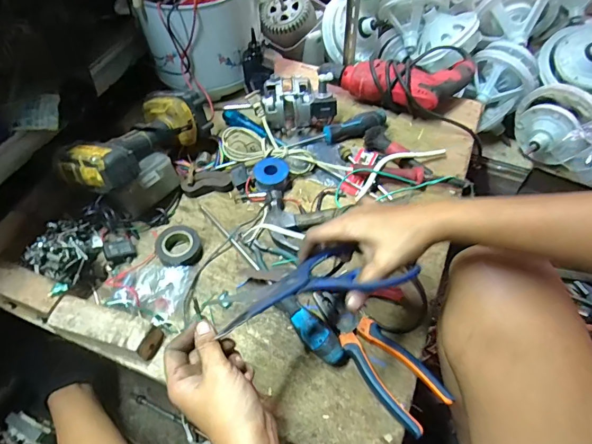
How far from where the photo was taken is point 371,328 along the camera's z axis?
0.488 m

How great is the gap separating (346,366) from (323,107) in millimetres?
399

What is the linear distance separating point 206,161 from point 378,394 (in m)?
0.427

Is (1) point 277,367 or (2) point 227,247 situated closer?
(1) point 277,367

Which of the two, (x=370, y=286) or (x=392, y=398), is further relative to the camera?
(x=392, y=398)

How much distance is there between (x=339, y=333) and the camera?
0.483 metres

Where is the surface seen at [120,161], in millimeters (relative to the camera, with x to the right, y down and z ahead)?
(-223, -77, 517)

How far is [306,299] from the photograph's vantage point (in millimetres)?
525

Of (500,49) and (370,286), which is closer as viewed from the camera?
(370,286)

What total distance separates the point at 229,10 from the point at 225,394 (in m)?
0.585

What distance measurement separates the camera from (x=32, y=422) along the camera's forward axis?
0.685 metres

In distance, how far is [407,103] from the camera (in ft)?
2.262

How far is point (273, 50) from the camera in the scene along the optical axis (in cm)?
90.0

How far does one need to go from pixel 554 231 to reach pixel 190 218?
0.462 meters

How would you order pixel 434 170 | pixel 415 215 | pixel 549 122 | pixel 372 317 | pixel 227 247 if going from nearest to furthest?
1. pixel 415 215
2. pixel 372 317
3. pixel 227 247
4. pixel 434 170
5. pixel 549 122

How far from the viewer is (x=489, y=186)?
859mm

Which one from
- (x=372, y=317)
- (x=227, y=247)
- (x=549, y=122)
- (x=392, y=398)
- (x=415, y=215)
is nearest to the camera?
(x=415, y=215)

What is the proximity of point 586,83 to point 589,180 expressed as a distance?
185 millimetres

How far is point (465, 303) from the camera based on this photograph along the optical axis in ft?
1.366

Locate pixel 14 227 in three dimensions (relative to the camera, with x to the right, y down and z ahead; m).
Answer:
(-0.388, 0.007, 0.559)

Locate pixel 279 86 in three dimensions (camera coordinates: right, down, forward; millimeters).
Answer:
(-26, -218, 653)

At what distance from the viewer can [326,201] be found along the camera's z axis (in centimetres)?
62.0

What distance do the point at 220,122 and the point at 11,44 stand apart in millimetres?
327
